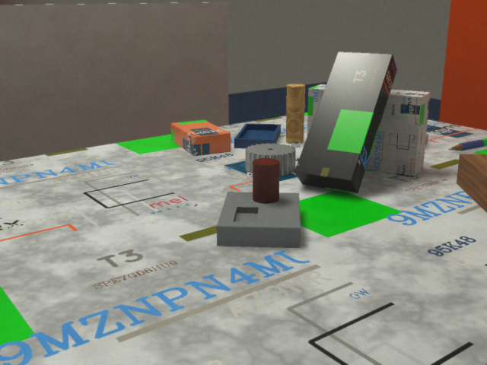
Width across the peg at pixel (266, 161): 2.1 cm
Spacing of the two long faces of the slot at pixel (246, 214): 1.7 cm
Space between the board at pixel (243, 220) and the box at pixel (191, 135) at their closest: 17.2 cm
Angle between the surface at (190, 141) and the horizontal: 90°
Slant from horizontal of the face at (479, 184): 90°
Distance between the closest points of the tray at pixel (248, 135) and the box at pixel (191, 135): 1.0 cm
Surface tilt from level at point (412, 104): 90°
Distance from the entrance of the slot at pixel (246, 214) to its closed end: 0.5 cm
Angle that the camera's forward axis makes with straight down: 72°
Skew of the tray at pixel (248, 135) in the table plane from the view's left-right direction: 81°
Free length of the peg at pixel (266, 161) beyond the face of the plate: 3.1 cm
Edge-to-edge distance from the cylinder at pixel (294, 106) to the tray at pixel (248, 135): 1.1 cm
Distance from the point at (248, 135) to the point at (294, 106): 7.6 cm
